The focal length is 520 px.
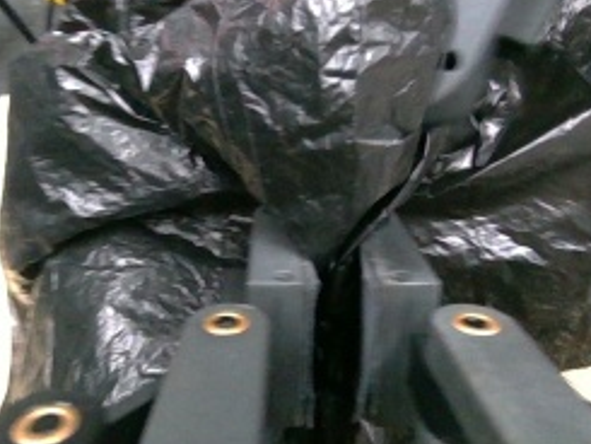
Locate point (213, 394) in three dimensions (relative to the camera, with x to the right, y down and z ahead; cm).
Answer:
(-0.9, 1.9, 5.6)

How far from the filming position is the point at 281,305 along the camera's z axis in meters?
0.077

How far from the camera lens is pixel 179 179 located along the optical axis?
10.4 cm

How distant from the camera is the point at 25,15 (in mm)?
1621

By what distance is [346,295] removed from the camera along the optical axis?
0.290 feet

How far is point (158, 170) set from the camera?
10.5 centimetres

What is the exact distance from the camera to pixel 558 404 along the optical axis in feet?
0.187

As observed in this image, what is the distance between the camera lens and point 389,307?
77mm

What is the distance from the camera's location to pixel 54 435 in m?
0.053

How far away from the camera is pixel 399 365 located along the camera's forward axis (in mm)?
80
